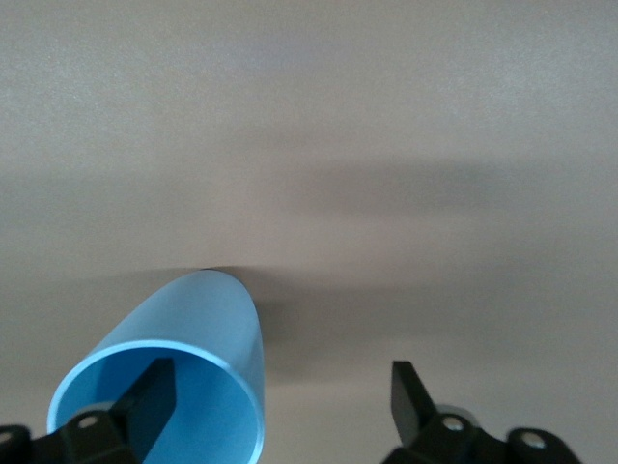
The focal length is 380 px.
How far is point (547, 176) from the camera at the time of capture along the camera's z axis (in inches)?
8.91

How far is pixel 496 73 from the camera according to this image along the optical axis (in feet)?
0.686

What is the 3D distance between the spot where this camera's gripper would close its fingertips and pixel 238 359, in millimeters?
31

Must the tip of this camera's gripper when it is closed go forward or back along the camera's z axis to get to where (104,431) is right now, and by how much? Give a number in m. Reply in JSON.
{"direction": "back", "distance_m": 0.062}

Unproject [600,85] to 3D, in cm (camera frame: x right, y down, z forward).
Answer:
(16.7, -8.5, 21.4)

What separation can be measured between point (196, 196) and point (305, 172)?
0.214ft

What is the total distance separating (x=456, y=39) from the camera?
0.667ft

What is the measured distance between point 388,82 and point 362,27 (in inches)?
1.25

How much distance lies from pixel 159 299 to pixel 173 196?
0.067 meters

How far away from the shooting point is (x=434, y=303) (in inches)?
9.64

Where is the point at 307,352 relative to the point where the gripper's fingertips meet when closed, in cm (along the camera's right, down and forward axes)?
(0.8, 2.0, 8.6)

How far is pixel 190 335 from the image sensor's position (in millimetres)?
139

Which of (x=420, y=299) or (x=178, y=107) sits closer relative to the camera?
(x=178, y=107)

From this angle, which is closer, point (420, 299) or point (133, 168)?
point (133, 168)

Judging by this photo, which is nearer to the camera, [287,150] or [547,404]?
[287,150]

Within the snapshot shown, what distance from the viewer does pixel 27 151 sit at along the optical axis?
8.12 inches

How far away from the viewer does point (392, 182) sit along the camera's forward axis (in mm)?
222

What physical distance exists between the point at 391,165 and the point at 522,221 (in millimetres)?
93

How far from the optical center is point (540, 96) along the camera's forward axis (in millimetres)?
214

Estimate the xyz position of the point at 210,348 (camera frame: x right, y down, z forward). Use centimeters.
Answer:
(-3.7, 4.2, 13.6)

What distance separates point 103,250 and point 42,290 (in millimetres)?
48

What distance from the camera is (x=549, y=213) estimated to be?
23.3 cm

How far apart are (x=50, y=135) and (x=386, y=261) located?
0.679 ft

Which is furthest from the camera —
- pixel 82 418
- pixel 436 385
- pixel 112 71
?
pixel 436 385

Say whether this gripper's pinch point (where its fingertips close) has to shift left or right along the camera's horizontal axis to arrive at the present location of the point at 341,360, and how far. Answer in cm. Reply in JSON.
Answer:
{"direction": "right", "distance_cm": 3.1}

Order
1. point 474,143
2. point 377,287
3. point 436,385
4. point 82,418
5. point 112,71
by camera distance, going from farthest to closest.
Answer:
point 436,385
point 377,287
point 474,143
point 112,71
point 82,418

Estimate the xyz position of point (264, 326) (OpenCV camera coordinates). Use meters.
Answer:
(-0.031, 0.060, 0.243)
